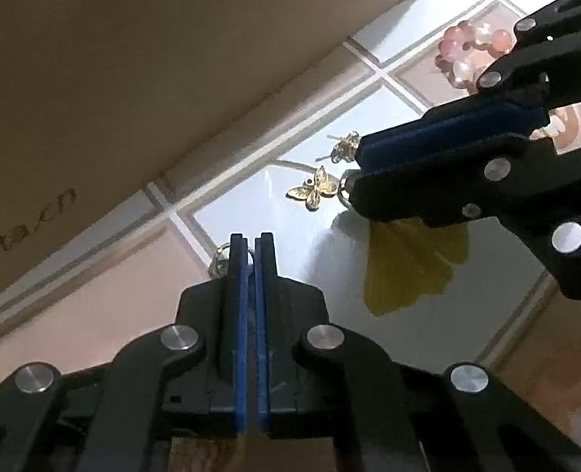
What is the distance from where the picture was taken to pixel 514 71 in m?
0.12

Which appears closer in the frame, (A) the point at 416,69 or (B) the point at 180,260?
(B) the point at 180,260

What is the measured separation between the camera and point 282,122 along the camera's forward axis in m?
0.16

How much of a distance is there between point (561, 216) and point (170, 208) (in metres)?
0.11

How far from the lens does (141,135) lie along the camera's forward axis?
119 millimetres

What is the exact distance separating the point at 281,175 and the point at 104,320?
0.07m

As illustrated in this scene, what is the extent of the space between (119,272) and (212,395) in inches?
2.64

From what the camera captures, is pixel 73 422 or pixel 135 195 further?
pixel 135 195

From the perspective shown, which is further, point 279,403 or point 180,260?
point 180,260

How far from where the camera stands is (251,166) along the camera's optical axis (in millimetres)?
149

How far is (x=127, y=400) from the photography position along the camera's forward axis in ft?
0.22

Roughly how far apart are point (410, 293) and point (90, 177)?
9.8cm

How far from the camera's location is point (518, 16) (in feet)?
0.64

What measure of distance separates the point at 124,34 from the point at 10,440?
0.08m

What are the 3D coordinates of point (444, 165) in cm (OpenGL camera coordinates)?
(4.0, 1.7, -11.5)

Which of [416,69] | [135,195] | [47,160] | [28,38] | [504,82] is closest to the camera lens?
[28,38]

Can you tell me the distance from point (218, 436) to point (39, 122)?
7.2 centimetres

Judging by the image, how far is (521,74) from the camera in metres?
0.12

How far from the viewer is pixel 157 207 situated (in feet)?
0.46

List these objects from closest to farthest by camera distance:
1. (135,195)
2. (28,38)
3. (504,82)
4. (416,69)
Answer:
(28,38)
(504,82)
(135,195)
(416,69)

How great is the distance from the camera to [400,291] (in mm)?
136

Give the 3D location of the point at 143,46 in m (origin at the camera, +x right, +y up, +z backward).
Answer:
(-0.033, 0.042, -0.093)

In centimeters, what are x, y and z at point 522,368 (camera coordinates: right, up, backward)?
(7.2, -4.5, -12.8)
